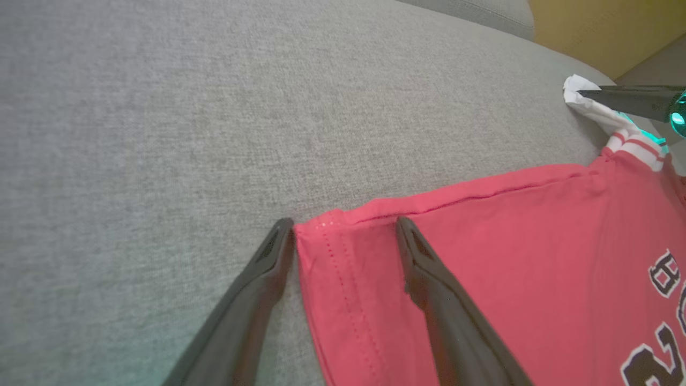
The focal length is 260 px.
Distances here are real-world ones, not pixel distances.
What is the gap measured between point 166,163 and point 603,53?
916 mm

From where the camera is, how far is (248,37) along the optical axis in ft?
0.41

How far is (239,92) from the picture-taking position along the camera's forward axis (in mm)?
109

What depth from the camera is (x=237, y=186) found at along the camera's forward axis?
3.62 inches

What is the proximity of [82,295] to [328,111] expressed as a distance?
108 millimetres

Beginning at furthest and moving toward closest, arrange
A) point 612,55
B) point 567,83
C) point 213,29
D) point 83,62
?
point 612,55, point 567,83, point 213,29, point 83,62

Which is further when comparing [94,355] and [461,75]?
[461,75]

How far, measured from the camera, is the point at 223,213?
3.42 inches

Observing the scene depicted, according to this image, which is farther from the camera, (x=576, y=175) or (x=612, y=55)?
(x=612, y=55)

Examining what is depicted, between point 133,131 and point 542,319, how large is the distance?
193mm

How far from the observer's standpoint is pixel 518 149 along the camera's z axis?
0.17m

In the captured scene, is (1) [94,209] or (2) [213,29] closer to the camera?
(1) [94,209]

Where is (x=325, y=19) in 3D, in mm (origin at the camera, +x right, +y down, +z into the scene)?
(-11, -113, 156)

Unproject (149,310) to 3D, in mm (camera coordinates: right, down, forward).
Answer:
(-53, 29, 70)

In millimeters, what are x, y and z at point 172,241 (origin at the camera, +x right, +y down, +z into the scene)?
(-52, 11, 78)

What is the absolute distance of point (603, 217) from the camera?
0.584ft

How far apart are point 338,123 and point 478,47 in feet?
0.56

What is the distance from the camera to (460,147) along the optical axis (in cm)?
14.8

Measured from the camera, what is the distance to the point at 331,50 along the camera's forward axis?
14.3 centimetres

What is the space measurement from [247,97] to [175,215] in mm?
57

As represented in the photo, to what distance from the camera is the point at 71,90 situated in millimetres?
86

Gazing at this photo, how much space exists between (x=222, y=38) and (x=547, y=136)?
22.4 cm

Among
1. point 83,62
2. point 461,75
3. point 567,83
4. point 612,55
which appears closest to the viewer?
point 83,62
